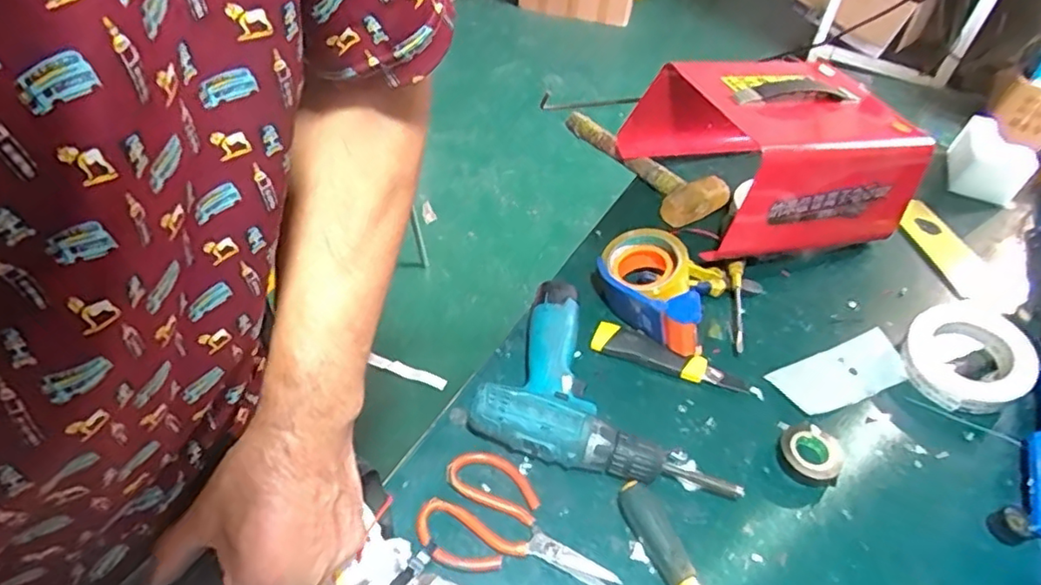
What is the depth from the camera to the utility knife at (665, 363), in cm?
68.6
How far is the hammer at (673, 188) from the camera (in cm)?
93.0
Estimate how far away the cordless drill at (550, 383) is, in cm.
62.6
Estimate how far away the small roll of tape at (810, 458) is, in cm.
62.4
